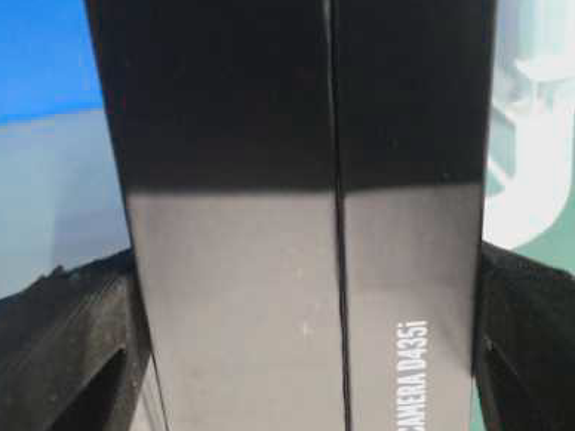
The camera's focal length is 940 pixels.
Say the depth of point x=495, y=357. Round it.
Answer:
around 15 centimeters
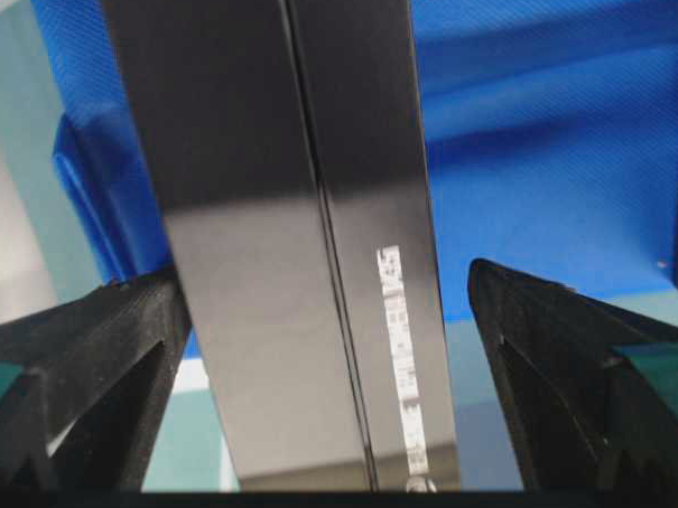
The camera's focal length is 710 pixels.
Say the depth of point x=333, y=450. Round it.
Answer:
around 16 centimeters
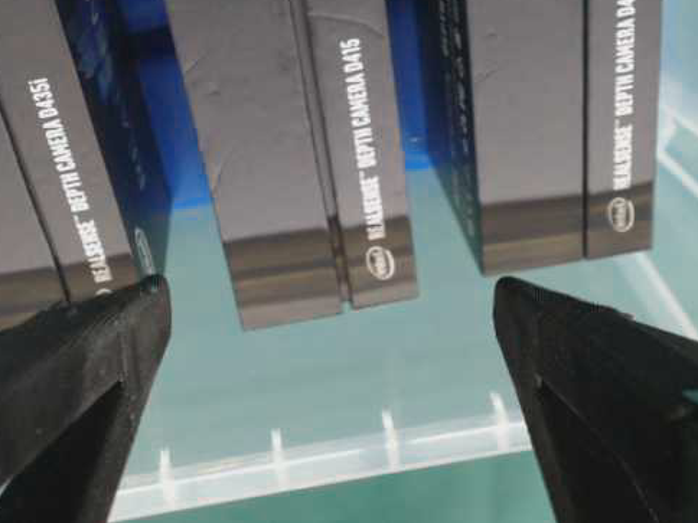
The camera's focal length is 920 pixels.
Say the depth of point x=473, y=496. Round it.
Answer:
around 49 centimeters
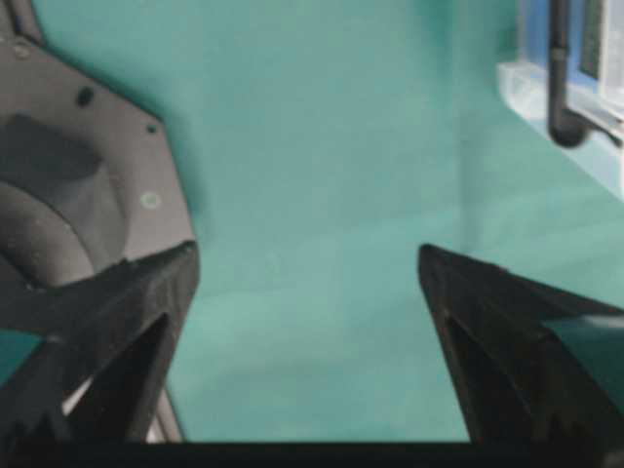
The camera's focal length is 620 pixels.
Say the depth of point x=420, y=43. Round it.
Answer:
around 39 centimeters
